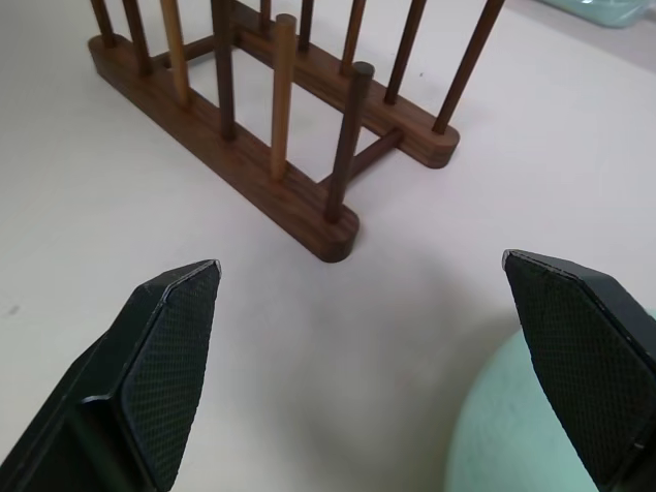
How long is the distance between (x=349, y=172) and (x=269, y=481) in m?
0.120

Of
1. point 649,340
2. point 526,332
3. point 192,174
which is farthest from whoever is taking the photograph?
point 192,174

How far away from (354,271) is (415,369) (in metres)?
0.053

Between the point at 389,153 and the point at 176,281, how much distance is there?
0.635ft

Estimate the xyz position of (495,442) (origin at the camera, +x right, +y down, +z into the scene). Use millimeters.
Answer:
(59, 69, 143)

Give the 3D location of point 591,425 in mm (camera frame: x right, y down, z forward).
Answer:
(46, 31, 71)

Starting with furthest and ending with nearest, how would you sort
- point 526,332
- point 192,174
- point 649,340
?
point 192,174, point 526,332, point 649,340

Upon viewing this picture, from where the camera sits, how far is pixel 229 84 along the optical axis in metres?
0.190

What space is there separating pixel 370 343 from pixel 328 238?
5.0 cm

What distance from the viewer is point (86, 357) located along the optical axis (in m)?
0.065

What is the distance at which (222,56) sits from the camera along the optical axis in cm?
17.9

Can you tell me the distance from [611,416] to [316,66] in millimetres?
255

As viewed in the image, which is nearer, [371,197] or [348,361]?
[348,361]

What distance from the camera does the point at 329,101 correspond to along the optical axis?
0.273 m

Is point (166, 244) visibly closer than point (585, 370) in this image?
No

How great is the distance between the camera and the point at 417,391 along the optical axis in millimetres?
163

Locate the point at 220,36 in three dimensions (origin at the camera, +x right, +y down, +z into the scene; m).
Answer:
(-0.046, -0.089, 0.171)

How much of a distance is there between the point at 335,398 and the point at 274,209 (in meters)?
0.093

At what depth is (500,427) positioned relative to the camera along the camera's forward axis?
14.7 cm

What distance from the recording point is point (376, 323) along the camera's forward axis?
0.591ft

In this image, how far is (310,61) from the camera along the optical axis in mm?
272

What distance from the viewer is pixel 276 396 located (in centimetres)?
15.6

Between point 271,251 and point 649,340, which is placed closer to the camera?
point 649,340
